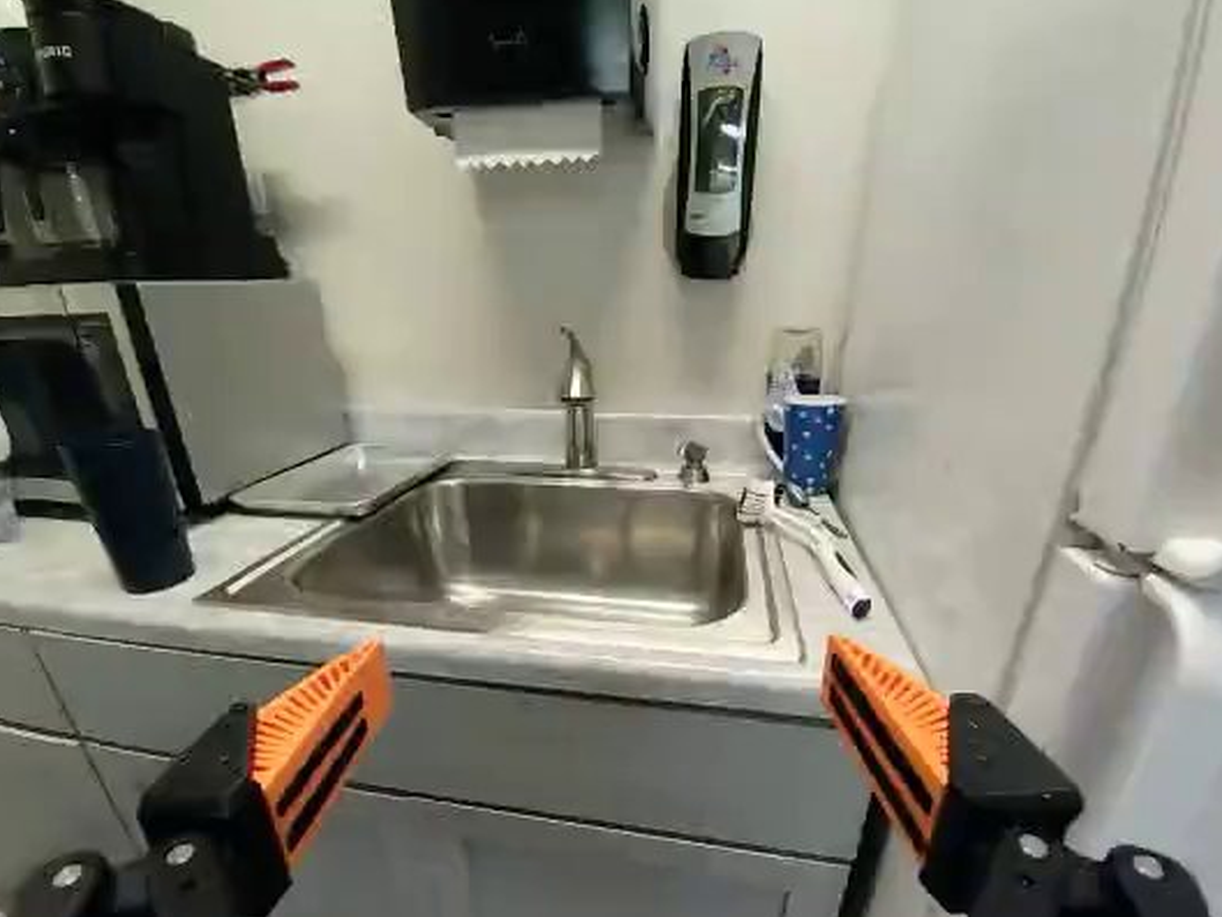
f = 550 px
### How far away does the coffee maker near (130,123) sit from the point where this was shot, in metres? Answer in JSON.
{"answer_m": 0.701}

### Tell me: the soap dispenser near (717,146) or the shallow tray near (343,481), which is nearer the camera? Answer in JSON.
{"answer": "soap dispenser"}

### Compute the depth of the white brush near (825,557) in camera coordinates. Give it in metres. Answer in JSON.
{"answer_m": 0.606}

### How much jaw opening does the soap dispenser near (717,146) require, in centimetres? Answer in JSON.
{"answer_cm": 10.5}

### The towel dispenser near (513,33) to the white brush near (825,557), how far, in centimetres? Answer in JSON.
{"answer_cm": 70.9}

